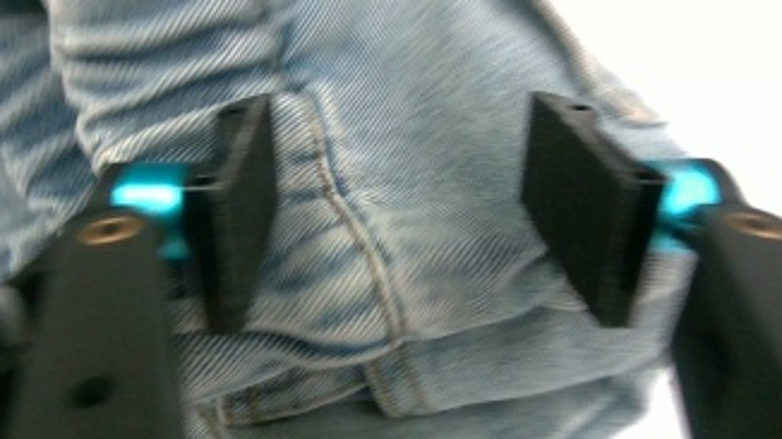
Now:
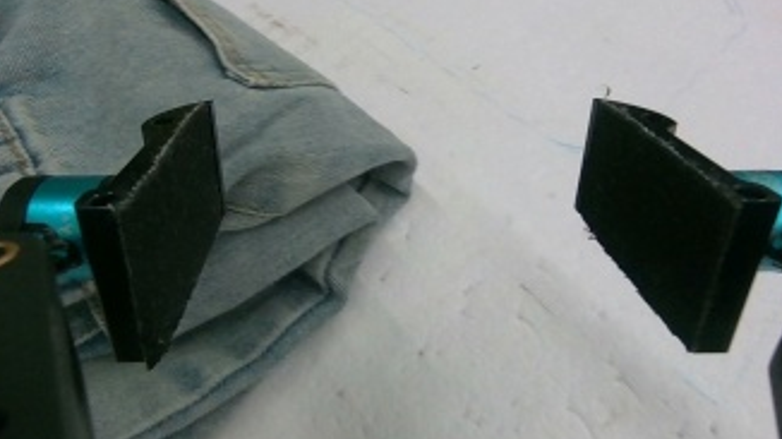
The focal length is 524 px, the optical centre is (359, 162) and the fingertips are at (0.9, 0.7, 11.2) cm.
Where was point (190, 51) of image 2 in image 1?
[534, 62]
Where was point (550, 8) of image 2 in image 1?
out of view
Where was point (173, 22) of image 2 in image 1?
[510, 7]
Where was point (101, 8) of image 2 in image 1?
out of view
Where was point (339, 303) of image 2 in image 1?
[632, 414]
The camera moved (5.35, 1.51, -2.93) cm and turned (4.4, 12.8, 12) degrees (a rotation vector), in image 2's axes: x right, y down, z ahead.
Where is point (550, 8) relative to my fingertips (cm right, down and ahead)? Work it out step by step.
Match in image 1: out of view, so can't triangulate
Depth ≈ 28.2 cm
Right of the camera ≈ 10.4 cm
Down from the camera ≈ -8.4 cm
From the fingertips = (right, down, depth) − fingertips = (10.4, -8.4, 28.2) − (0.9, 0.7, 11.2) = (9.5, -9.1, 17.0) cm
If I closed now, would that point be between the fingertips? no
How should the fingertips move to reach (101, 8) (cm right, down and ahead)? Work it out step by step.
Match in image 1: out of view, so can't triangulate
Depth ≈ 16.6 cm
Right of the camera = (x − centre x) × depth ÷ focal length = (101 − 359) × 16.6 ÷ 524 = -8.2 cm
Down from the camera = (y − centre y) × depth ÷ focal length = (8 − 162) × 16.6 ÷ 524 = -4.9 cm
From the fingertips = (right, down, depth) − fingertips = (-8.2, -4.9, 16.6) − (0.9, 0.7, 11.2) = (-9.1, -5.6, 5.4) cm
If I closed now, would that point be between the fingertips? no
